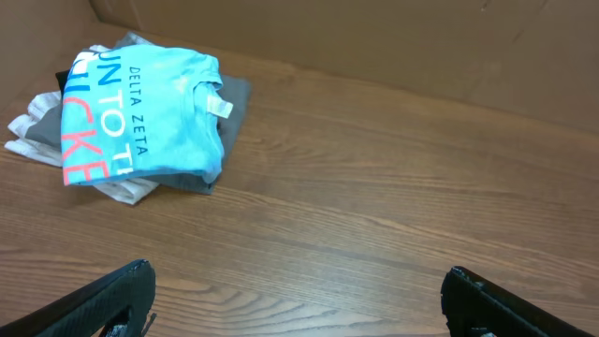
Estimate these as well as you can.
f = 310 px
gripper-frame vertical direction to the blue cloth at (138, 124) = Down.
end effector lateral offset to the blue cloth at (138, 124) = Left by 23.1 centimetres.
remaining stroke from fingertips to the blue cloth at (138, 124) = 34.1 centimetres.
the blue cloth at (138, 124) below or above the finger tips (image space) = Above.
